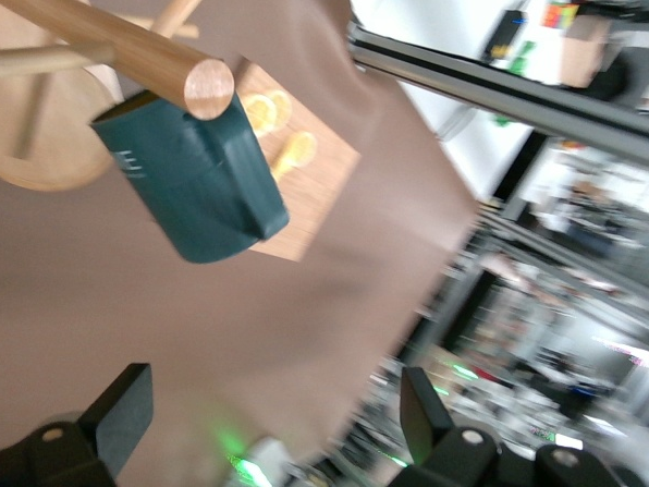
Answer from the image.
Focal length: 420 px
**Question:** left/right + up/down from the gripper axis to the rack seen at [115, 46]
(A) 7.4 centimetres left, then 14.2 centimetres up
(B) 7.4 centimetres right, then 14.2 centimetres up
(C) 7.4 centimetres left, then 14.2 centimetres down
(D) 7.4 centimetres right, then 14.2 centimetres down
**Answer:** (A)

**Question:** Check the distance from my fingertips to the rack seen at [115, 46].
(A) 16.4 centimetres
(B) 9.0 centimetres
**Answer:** (A)

